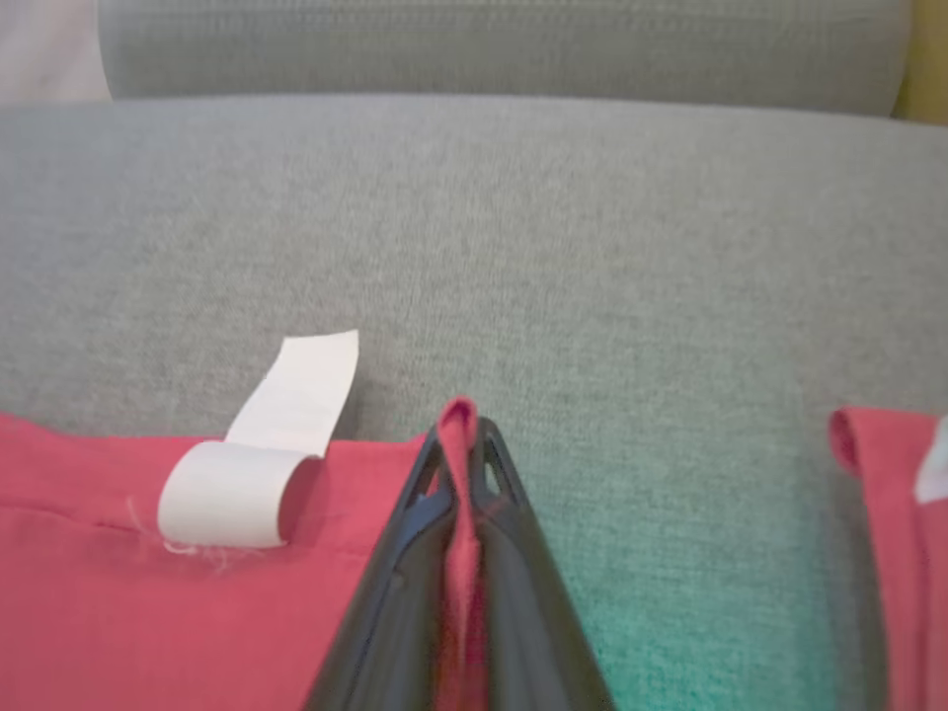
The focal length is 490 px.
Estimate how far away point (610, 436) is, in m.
0.121
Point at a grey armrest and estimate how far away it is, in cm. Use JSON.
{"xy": [760, 52], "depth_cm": 26.6}
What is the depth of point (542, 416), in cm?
12.4
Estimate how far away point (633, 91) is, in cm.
28.3
